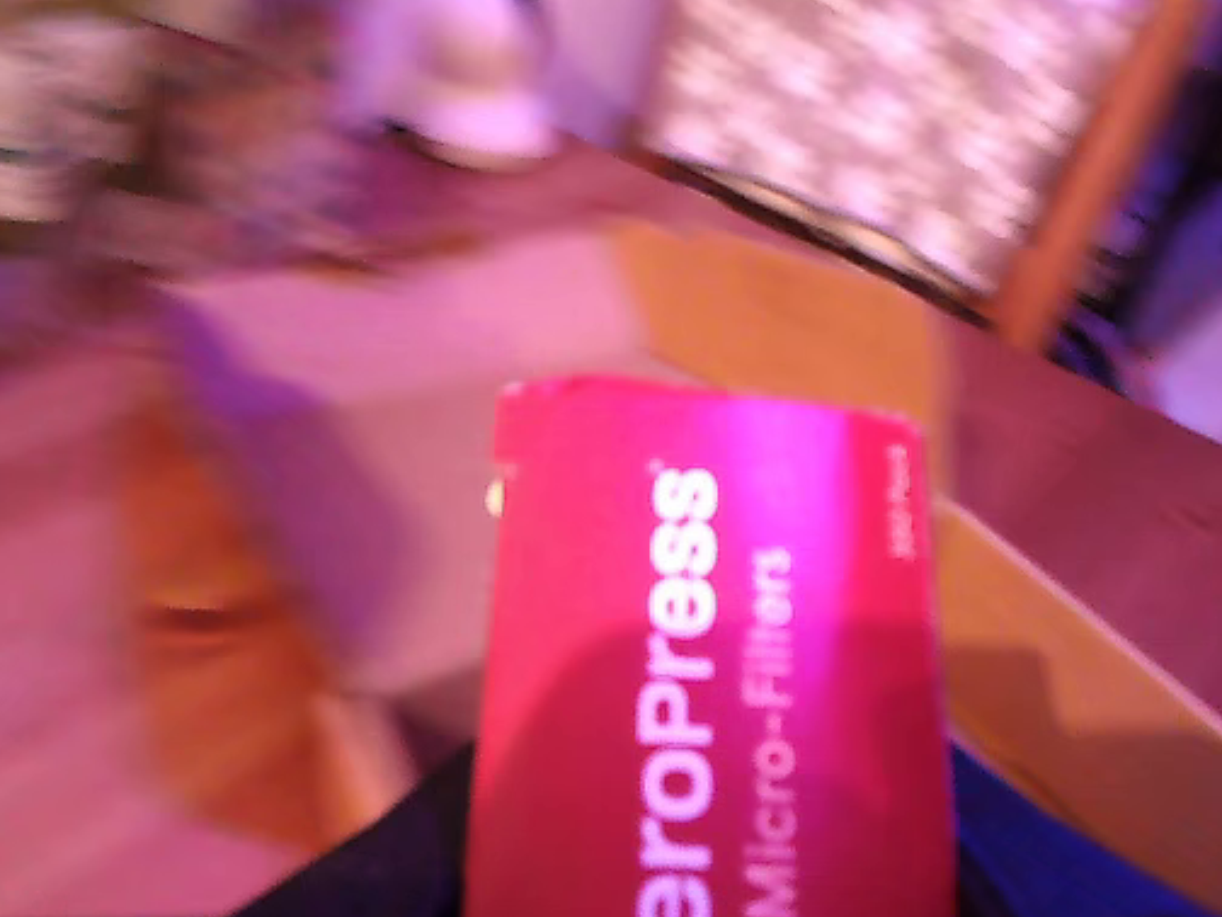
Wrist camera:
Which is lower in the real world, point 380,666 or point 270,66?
Of point 380,666 and point 270,66, point 380,666 is lower.

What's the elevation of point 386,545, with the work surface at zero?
Relative to the work surface, the height of point 386,545 is 46 mm.

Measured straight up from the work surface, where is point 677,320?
Relative to the work surface, the height of point 677,320 is 36 mm.

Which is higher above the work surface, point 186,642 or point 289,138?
Of point 186,642 and point 289,138, point 289,138 is higher.

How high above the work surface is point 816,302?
Point 816,302 is 86 mm above the work surface.

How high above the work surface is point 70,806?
Relative to the work surface, the height of point 70,806 is 0 mm.

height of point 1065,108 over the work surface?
Measured up from the work surface, point 1065,108 is at 88 mm.

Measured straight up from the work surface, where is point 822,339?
Relative to the work surface, the height of point 822,339 is 76 mm.

